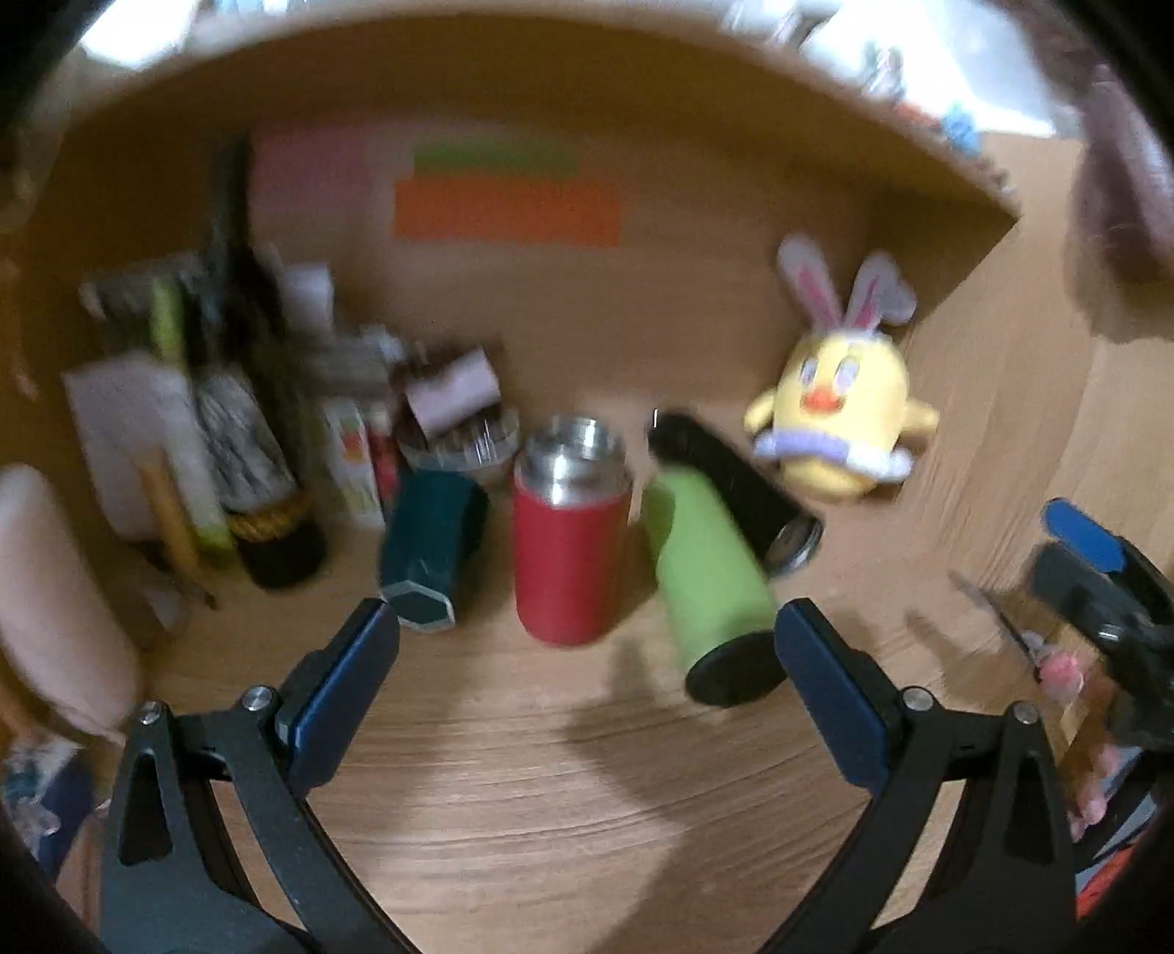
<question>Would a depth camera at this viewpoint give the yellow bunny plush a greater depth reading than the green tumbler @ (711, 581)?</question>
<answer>yes</answer>
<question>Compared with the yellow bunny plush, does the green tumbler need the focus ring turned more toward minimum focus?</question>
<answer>yes</answer>
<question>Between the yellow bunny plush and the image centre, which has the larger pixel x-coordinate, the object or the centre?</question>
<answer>the object</answer>
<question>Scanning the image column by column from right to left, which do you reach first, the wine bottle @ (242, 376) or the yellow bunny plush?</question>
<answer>the yellow bunny plush</answer>
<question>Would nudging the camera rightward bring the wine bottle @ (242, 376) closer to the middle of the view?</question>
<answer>no</answer>
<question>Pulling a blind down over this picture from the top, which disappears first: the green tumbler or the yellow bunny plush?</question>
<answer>the yellow bunny plush</answer>
